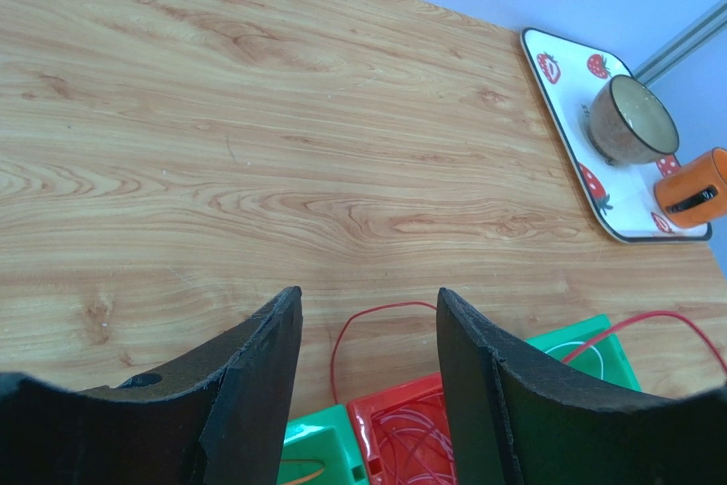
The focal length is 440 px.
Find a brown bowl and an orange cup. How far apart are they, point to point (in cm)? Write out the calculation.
Brown bowl: pixel (632, 126), depth ≈ 55.5 cm
Orange cup: pixel (710, 189), depth ≈ 55.8 cm
Gap in the image plane ≈ 13.0 cm
Depth gap = 55.8 - 55.5 = 0.3 cm
Total distance = √(gap in the image plane² + depth gap²) = √(13.0² + 0.3²) = 13.0 cm
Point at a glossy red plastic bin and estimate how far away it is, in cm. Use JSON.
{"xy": [399, 419], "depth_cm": 24.8}
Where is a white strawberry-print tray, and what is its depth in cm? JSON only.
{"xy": [575, 68], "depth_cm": 69.0}
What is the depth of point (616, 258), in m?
0.53
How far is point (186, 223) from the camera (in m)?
0.32
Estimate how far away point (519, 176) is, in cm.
51.6
